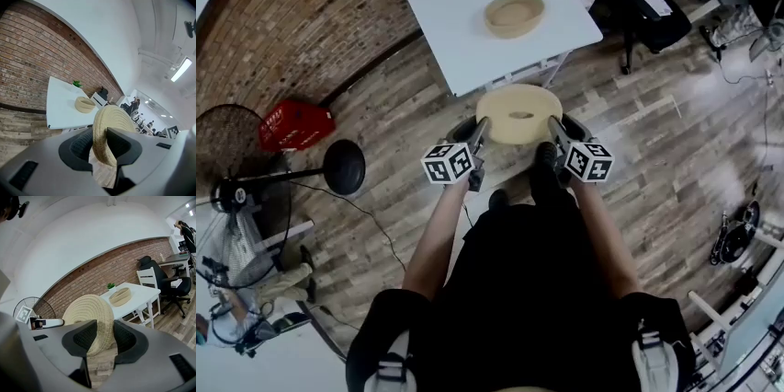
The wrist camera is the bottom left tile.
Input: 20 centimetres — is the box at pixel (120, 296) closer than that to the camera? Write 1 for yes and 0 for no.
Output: 0
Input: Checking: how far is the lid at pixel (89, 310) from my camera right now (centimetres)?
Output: 13.5 centimetres
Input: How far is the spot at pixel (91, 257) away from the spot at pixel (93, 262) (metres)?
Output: 0.138 metres
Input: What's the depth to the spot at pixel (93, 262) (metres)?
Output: 1.055 metres
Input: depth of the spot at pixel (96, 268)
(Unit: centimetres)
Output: 108.1 centimetres
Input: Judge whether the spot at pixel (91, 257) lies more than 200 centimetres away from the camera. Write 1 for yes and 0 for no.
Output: 0
